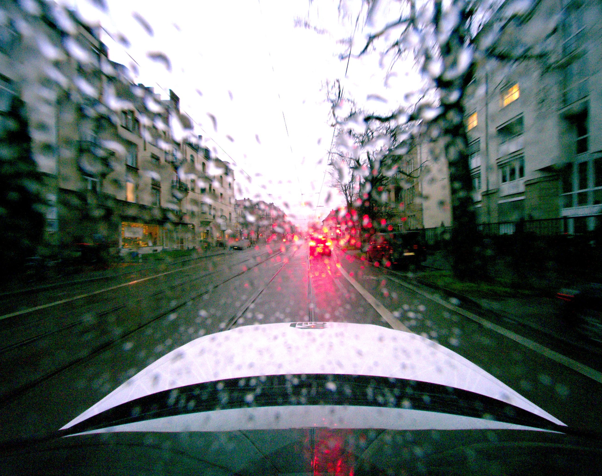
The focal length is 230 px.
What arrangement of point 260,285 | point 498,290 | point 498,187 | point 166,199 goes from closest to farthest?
point 498,290
point 260,285
point 498,187
point 166,199

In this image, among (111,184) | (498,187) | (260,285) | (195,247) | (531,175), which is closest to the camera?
(260,285)

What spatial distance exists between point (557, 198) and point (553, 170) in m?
1.75

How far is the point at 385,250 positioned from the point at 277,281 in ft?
19.8

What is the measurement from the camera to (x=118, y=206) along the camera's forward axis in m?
20.3

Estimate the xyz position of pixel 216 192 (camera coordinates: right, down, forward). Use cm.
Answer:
(-1678, -834, 4268)

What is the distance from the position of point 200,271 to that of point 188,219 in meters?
24.6

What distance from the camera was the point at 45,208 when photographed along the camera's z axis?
990 cm

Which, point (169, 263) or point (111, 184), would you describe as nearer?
point (169, 263)

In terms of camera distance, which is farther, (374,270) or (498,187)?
(498,187)

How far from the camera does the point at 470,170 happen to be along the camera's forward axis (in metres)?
6.72

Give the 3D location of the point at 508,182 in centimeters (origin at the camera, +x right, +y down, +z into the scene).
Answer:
(1519, -401, 1683)

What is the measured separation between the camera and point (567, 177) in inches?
566

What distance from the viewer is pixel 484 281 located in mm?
6278

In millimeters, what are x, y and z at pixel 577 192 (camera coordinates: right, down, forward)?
(15564, -2501, 12869)

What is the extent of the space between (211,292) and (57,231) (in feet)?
53.6

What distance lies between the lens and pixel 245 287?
281 inches

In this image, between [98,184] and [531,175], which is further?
[98,184]

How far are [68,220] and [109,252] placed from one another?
4220 millimetres

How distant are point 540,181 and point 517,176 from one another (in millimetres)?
1823

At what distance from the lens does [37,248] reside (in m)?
9.63

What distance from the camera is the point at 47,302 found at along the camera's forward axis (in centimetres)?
594

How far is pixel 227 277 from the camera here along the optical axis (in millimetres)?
8892
